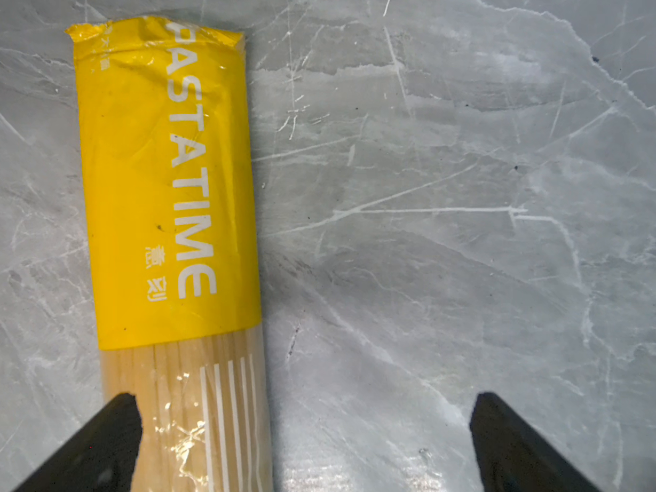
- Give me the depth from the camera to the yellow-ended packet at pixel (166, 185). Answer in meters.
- 0.151 m.
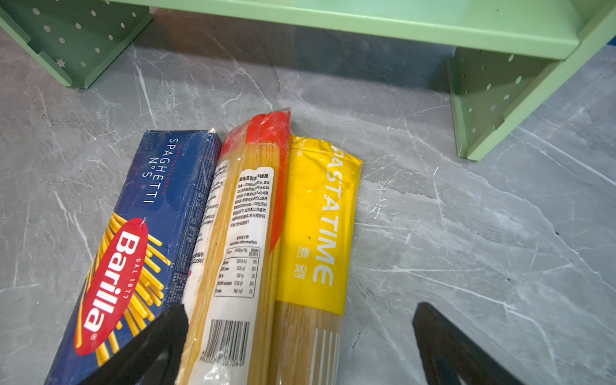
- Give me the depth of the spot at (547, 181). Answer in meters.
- 0.243 m.
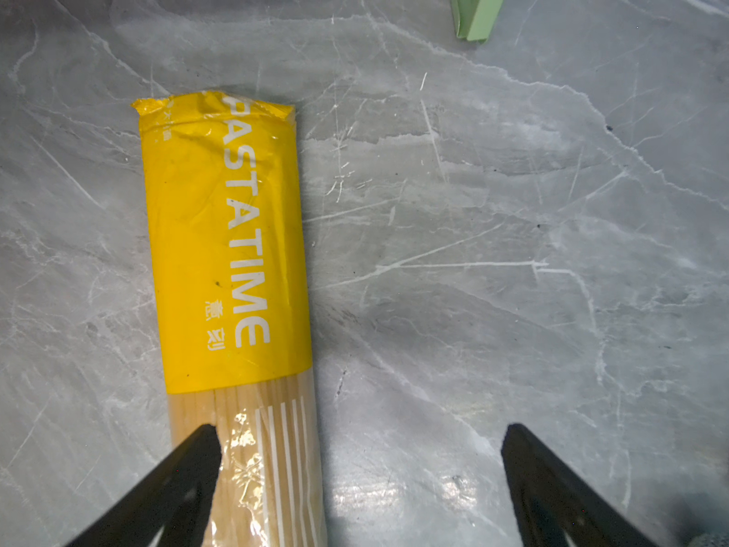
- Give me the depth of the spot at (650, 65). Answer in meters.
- 0.188 m.
